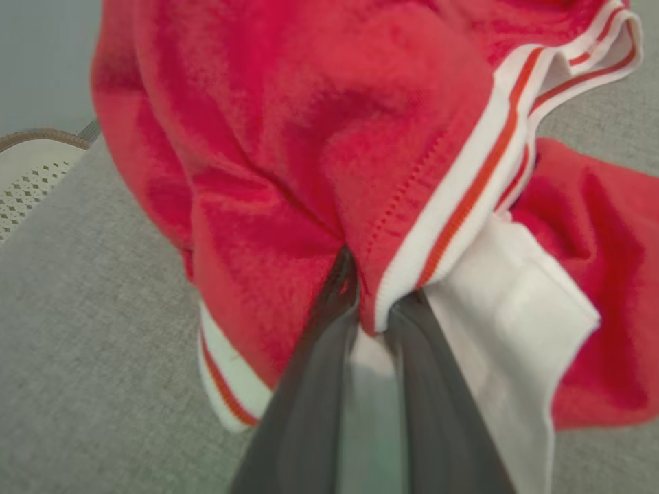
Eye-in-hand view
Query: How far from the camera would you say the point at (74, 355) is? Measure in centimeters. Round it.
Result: about 12 centimeters
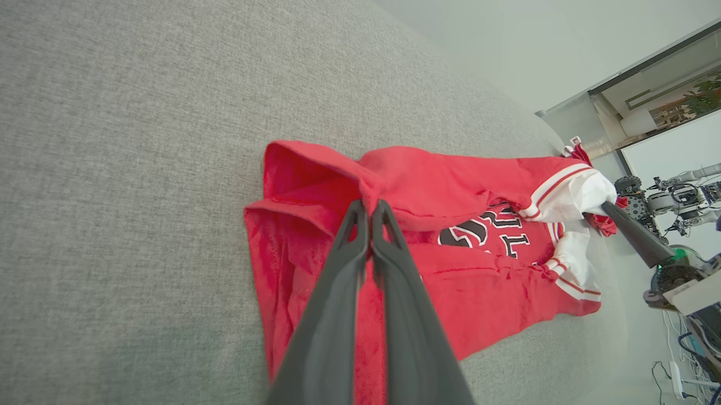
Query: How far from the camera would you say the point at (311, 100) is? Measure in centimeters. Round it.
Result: about 20 centimeters
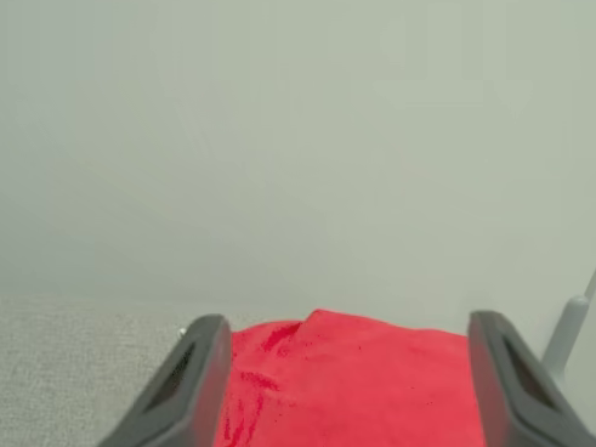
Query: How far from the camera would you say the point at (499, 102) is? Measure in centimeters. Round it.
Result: about 78 centimeters
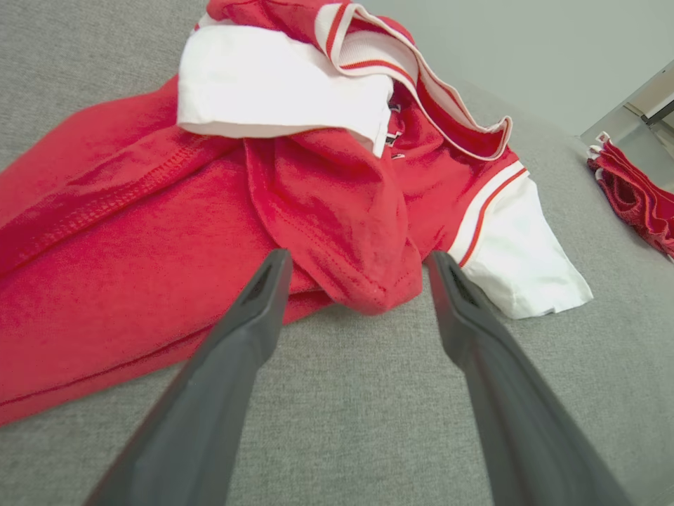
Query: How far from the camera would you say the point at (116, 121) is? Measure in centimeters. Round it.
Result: about 15 centimeters
